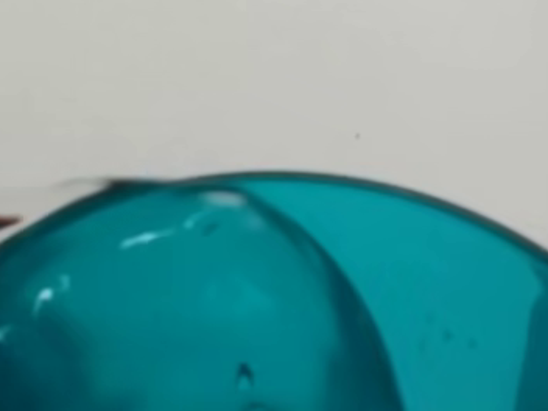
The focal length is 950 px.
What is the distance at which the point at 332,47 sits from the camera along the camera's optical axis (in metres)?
0.341

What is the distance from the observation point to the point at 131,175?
27.2 cm

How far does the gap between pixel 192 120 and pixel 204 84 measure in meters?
0.013

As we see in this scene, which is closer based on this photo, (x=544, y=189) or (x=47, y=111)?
(x=47, y=111)

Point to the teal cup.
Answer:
(263, 408)

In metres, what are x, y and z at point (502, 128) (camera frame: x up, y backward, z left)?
(0.034, -0.423, -0.100)

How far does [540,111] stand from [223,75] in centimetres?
20.3

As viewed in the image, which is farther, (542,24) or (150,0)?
(542,24)

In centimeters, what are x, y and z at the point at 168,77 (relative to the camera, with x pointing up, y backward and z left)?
(3.8, -28.5, 3.1)

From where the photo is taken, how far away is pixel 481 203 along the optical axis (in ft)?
1.337

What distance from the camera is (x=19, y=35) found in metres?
0.248

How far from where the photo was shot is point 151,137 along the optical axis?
0.912 feet

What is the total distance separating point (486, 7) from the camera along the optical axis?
0.419 metres

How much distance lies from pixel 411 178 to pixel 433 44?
2.27 inches

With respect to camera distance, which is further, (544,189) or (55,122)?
(544,189)

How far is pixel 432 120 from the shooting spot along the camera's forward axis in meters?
0.384

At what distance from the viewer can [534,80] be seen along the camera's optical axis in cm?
44.6

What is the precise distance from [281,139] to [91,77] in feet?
0.256
